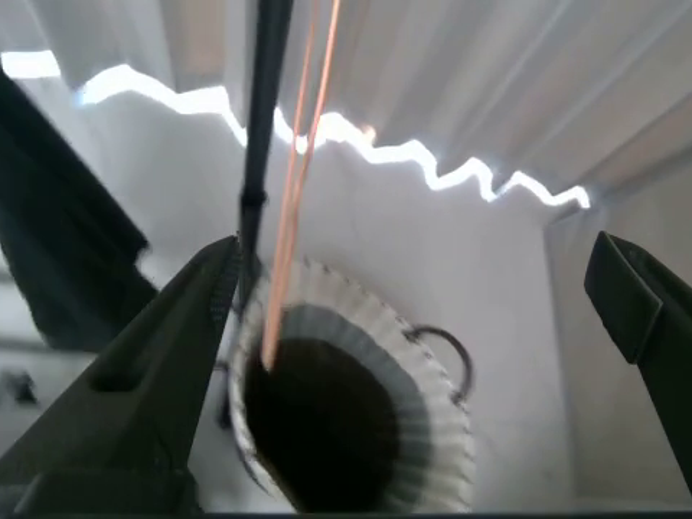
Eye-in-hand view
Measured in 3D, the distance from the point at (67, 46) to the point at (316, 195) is two feet.
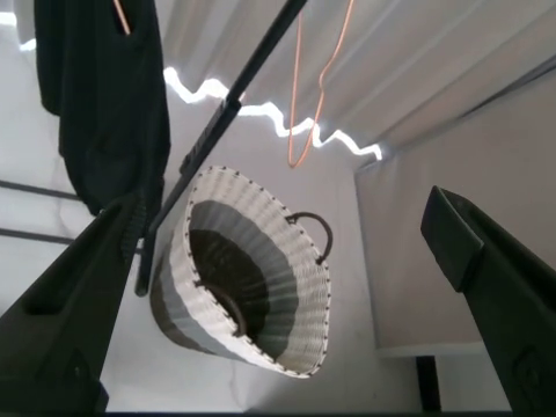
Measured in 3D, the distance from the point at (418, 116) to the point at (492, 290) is five feet.
